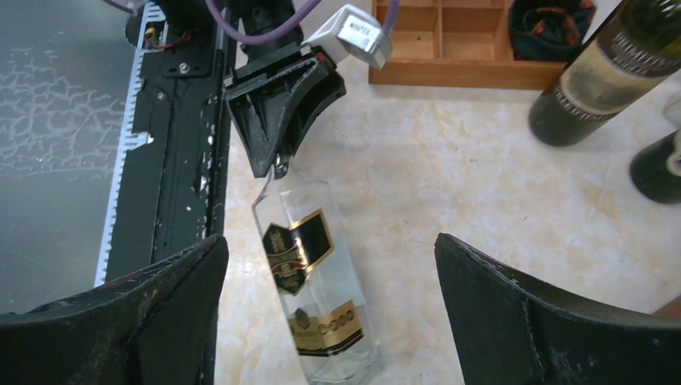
Do you know how far the fingertips are from the dark labelled bottle seen at [656, 164]?
Options: 420 mm | 1941 mm | 4170 mm | 903 mm
420 mm
